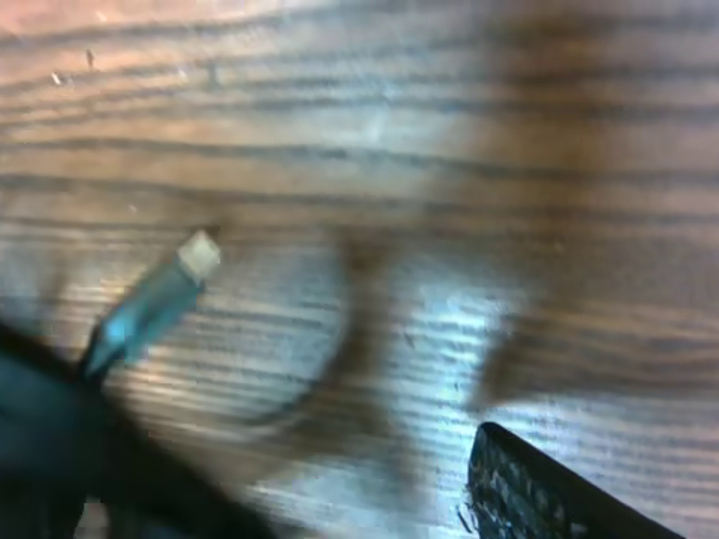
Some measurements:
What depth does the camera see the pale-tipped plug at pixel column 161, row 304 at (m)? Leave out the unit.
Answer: 0.123
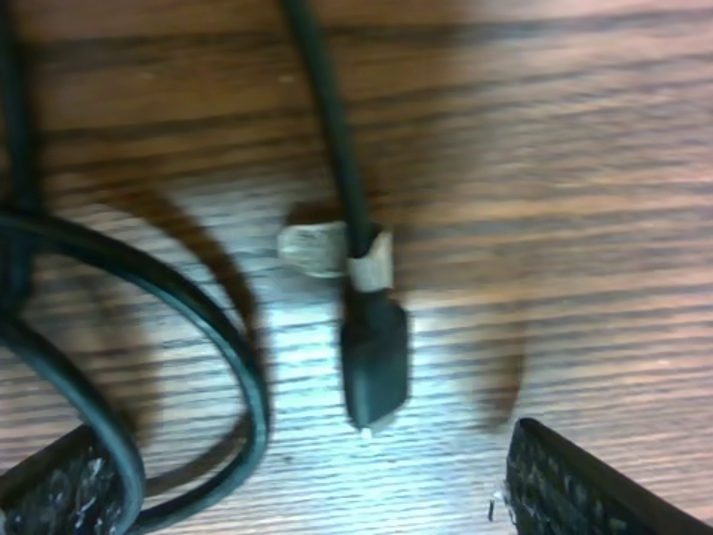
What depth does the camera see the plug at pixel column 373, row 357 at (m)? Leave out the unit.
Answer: 0.082
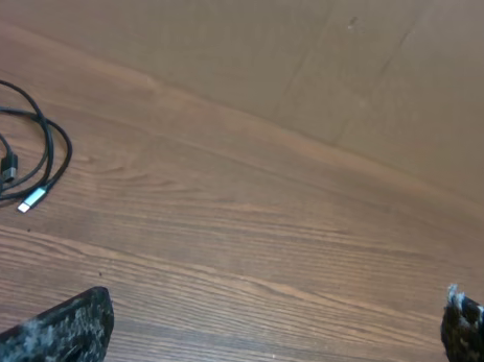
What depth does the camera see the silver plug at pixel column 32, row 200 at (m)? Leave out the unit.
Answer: 0.328
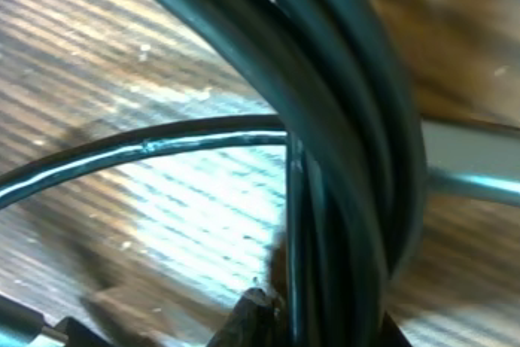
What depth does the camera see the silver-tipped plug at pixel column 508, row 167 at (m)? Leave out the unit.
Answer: 0.075
